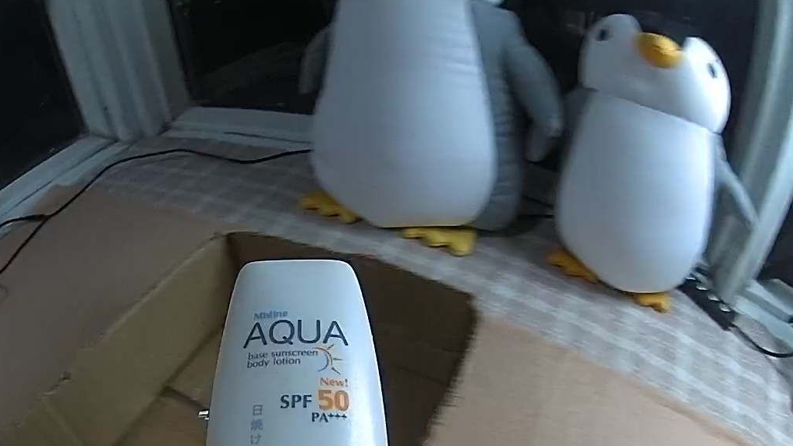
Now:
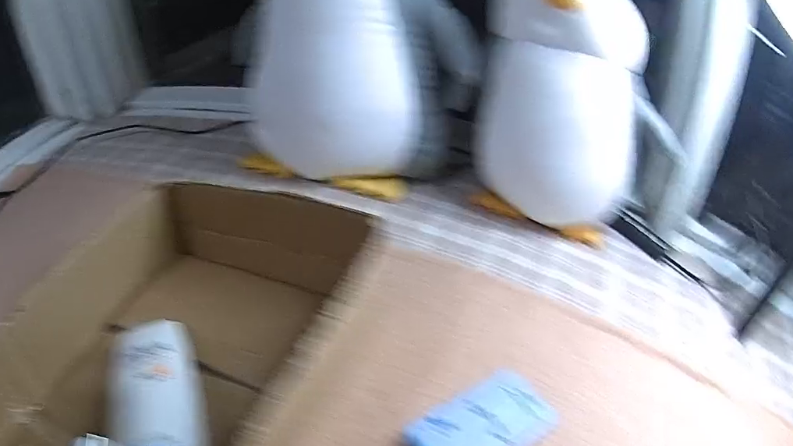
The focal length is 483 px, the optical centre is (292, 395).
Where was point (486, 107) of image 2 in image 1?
[568, 163]
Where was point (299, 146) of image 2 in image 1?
[367, 190]
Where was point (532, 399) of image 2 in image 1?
out of view
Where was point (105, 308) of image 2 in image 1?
[161, 370]
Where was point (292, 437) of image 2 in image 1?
out of view
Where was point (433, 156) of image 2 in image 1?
[507, 207]
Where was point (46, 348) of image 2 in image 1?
[96, 416]
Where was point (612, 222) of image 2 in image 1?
[680, 285]
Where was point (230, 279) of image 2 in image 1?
hidden
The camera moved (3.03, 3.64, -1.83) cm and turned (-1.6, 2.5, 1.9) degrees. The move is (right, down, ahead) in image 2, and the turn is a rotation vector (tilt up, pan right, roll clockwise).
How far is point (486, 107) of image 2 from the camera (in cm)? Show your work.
Same point in image 1: (568, 163)
Lens distortion: too large to triangulate
Depth ≈ 29.2 cm
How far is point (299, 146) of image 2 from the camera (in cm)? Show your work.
Same point in image 1: (367, 190)
Lens distortion: too large to triangulate
Depth ≈ 35.3 cm
